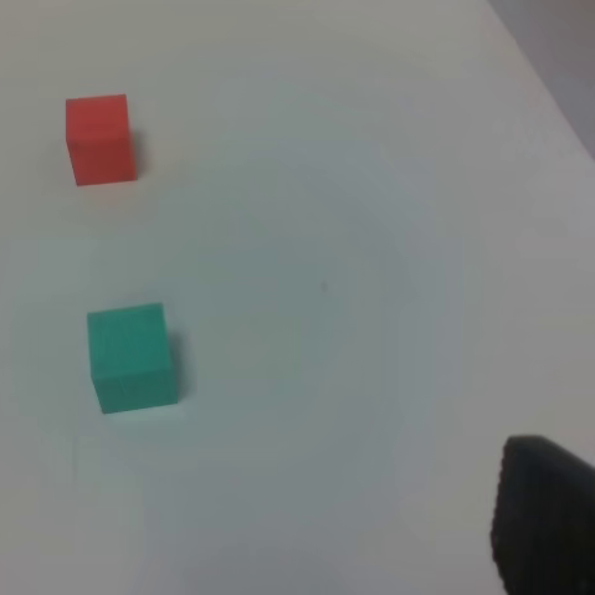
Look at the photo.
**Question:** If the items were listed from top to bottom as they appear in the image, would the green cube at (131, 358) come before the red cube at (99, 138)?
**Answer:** No.

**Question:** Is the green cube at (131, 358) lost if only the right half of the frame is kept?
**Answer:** Yes.

